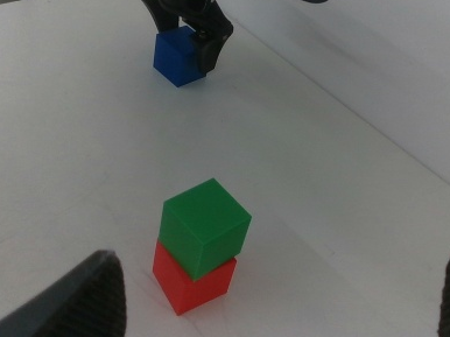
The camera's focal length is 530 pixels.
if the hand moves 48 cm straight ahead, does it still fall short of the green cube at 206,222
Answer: Nope.
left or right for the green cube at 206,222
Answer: Left.
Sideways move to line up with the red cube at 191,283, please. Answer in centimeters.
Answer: Left: 6.3 cm.
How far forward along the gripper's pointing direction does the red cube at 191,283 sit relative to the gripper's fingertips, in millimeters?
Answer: 268 mm.
